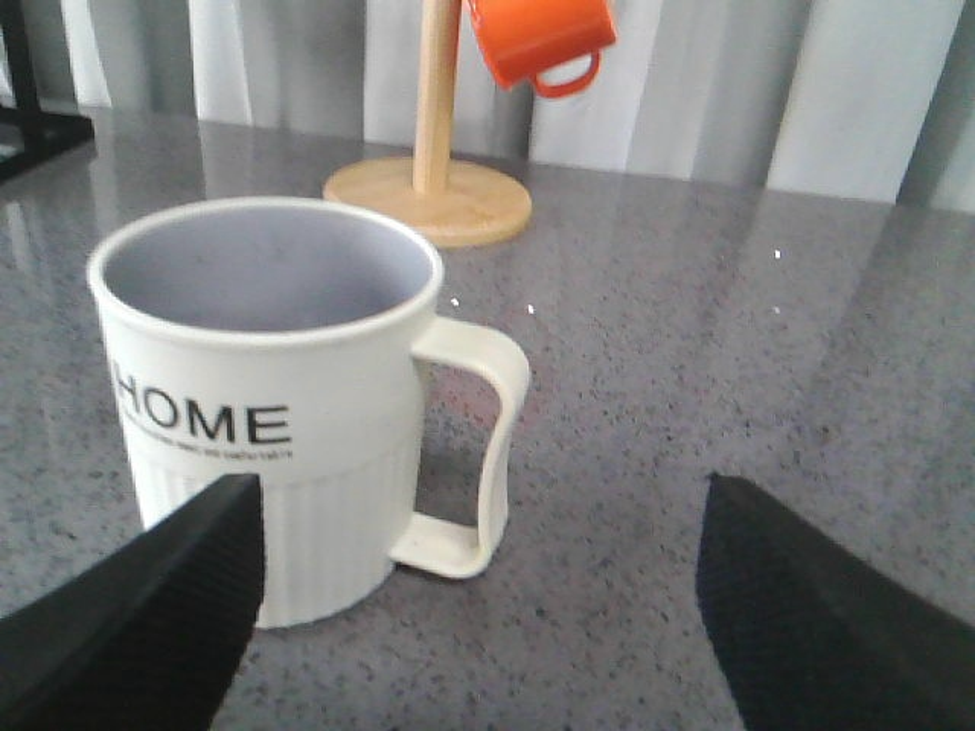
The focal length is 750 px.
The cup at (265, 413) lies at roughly 16.2cm from the camera.
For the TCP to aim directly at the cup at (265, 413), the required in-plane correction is 5.0cm left and 0.1cm up.
